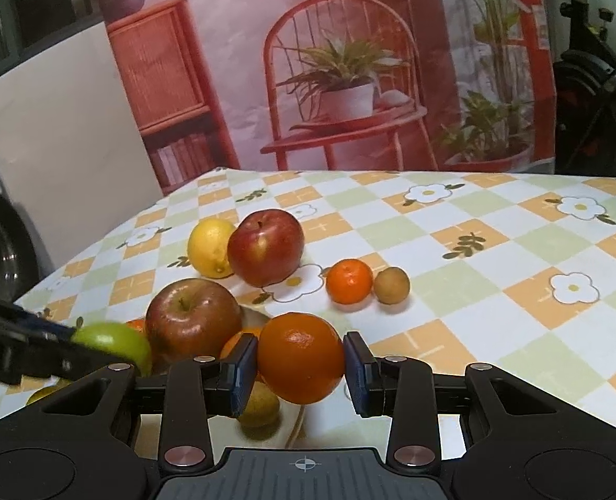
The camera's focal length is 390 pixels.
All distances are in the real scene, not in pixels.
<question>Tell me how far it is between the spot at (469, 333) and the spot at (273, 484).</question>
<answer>22.0 cm.</answer>
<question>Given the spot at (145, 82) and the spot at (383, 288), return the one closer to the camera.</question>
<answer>The spot at (383, 288).</answer>
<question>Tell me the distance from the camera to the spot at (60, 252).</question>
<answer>124.8 cm.</answer>
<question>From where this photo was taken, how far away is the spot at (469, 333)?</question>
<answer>23.8 cm.</answer>
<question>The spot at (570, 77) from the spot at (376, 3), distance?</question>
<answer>71.4 cm.</answer>
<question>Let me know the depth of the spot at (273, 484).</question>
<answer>5.0 cm.</answer>
